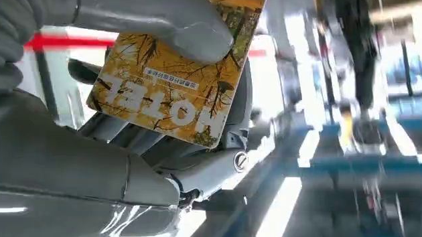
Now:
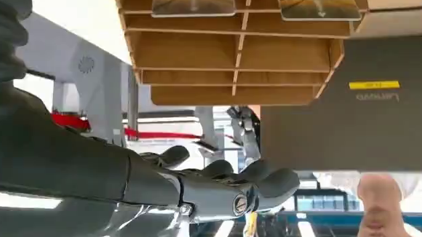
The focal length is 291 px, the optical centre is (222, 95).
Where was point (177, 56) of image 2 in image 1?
out of view
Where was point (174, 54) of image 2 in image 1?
out of view
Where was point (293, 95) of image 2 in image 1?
out of view
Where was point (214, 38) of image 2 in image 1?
out of view
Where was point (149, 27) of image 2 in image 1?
out of view
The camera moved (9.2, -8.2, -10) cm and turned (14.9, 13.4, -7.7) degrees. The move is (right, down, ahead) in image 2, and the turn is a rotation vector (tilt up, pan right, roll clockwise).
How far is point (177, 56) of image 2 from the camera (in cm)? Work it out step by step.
In image 1: out of view, so can't triangulate
Depth ≈ 30.4 cm
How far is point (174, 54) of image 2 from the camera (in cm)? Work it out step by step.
In image 1: out of view, so can't triangulate
Depth ≈ 30.4 cm
